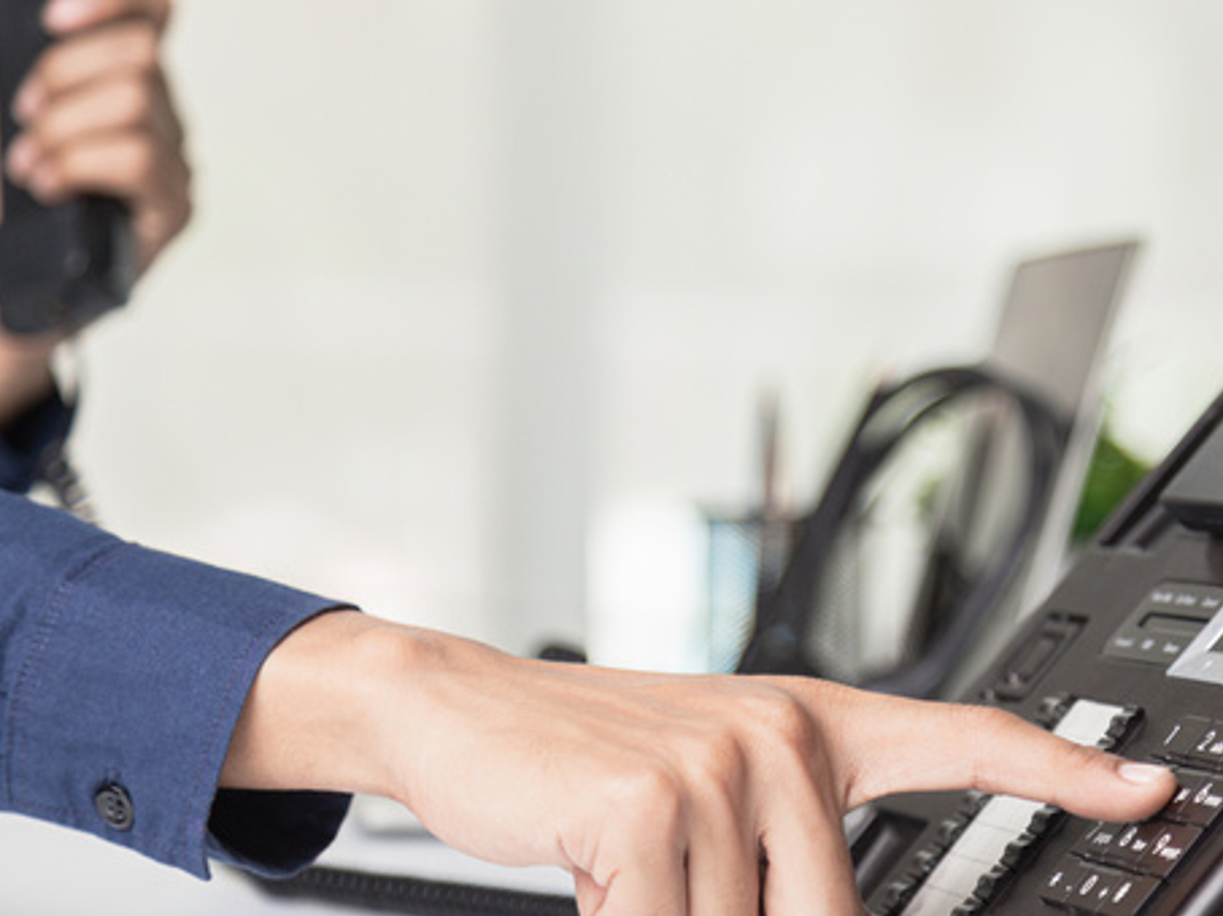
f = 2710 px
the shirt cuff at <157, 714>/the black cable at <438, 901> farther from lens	black cable
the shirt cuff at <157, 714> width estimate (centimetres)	8.2
